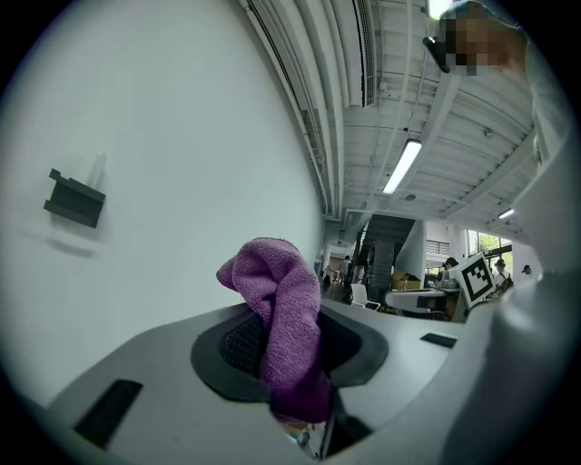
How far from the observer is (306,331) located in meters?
0.066

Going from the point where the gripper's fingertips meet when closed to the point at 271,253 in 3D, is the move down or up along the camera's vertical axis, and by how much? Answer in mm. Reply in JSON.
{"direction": "up", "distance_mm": 41}

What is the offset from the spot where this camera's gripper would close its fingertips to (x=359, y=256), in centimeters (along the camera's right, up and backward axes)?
(213.8, -61.9, -365.4)

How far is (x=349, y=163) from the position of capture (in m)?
2.059

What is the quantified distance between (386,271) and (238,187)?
334.5 cm

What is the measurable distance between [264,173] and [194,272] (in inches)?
30.39

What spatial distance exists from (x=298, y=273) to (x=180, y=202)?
0.567m

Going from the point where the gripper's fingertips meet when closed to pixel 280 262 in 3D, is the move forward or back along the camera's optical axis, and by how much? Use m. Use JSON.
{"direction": "back", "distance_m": 0.029}

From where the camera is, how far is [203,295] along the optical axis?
0.575 m

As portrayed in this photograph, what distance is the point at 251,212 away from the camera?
86.5cm

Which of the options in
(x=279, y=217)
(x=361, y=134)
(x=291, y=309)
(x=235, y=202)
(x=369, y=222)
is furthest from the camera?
(x=369, y=222)

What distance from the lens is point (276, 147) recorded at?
1026 millimetres

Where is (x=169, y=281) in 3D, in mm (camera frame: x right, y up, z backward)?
(-454, -182, -417)

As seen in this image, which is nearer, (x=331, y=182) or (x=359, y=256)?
(x=331, y=182)

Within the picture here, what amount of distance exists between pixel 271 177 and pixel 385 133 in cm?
168.1

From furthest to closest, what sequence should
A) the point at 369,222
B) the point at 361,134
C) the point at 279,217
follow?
the point at 369,222 → the point at 361,134 → the point at 279,217

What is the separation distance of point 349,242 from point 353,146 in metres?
3.154

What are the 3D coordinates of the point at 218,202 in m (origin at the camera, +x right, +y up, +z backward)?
(-0.331, 0.153, -0.612)

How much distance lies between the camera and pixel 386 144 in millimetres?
1484

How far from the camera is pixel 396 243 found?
10.759ft

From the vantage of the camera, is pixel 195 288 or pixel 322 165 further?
pixel 322 165

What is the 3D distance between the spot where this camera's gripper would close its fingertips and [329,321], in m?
0.043

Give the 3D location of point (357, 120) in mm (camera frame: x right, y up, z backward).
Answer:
(872, 1421, -1317)

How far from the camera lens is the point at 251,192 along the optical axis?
0.838 metres

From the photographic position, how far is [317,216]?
274.7 centimetres

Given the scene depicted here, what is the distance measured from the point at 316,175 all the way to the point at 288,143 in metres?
1.218

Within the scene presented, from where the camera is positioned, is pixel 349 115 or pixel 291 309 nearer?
pixel 291 309
